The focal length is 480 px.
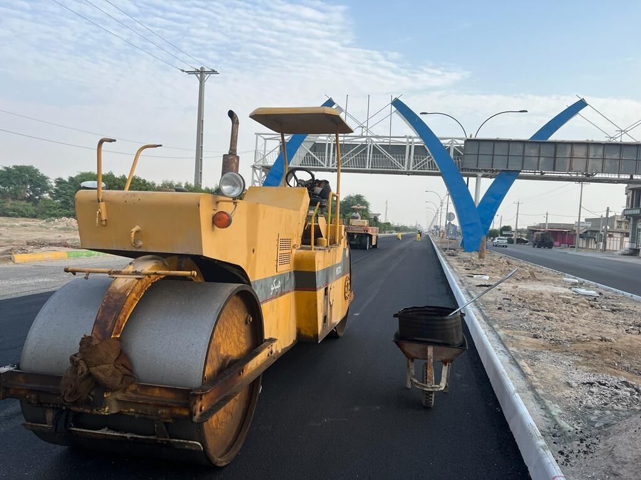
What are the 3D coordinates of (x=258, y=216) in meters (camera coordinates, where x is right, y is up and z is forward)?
(-0.44, 0.17, 3.46)

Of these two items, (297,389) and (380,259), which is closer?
(297,389)

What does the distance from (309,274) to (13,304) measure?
595 centimetres

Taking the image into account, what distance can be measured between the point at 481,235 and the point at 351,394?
2440cm

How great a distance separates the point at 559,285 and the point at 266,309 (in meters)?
11.8

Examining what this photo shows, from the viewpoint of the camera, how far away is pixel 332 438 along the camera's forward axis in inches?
140

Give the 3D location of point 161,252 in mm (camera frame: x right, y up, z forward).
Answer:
(-909, -70, 2771)

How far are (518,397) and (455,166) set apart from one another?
24.9 metres

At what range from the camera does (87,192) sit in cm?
285

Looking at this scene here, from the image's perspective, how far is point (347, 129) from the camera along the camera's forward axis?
5242 mm

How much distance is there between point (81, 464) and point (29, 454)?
41 cm

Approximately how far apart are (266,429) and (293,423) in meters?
0.24

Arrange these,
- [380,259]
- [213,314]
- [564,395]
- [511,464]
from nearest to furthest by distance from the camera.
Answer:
[213,314], [511,464], [564,395], [380,259]

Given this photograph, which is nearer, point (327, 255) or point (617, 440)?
point (617, 440)

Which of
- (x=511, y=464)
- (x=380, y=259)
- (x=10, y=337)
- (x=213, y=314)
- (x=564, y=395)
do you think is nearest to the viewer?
(x=213, y=314)

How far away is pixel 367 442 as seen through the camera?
351 cm

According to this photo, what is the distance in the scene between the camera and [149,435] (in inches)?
103

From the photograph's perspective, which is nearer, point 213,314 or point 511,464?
point 213,314

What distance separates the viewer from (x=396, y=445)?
3482 millimetres

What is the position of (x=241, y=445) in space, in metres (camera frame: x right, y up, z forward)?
(-0.53, -1.38, 3.24)

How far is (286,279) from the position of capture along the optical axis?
13.9ft

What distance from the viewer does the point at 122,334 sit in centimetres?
271

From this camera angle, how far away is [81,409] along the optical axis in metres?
2.49
